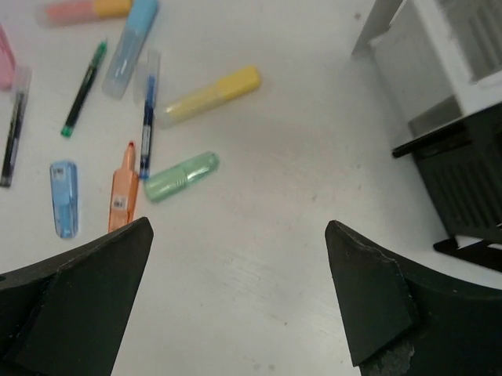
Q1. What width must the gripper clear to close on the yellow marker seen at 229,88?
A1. 22 mm

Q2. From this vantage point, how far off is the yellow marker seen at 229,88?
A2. 315 mm

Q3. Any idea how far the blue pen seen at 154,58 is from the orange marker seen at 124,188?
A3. 149 mm

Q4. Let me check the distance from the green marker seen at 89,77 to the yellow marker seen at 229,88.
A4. 165 mm

